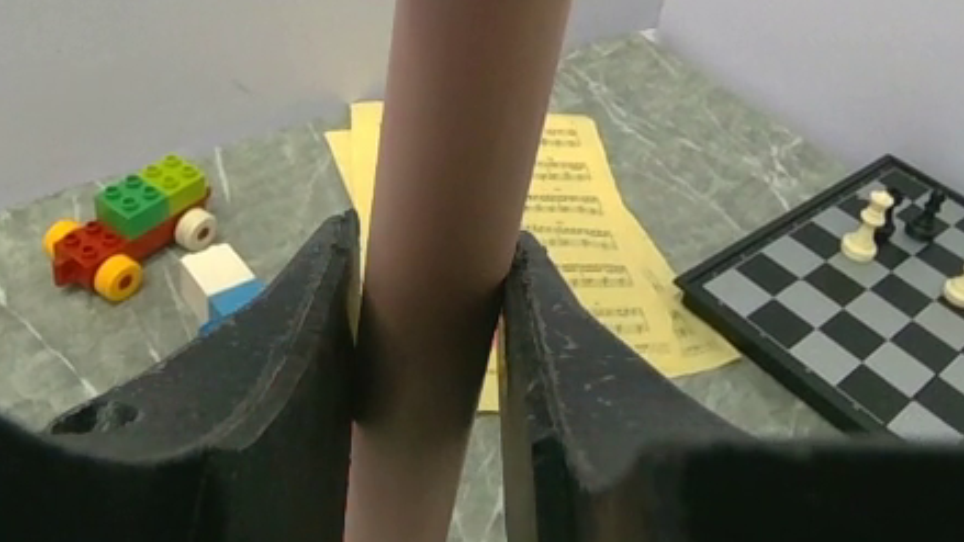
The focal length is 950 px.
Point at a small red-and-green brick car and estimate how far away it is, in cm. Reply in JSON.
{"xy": [148, 207], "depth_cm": 59.4}
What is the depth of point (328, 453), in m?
0.103
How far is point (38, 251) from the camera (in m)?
0.609
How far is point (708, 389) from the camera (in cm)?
60.3
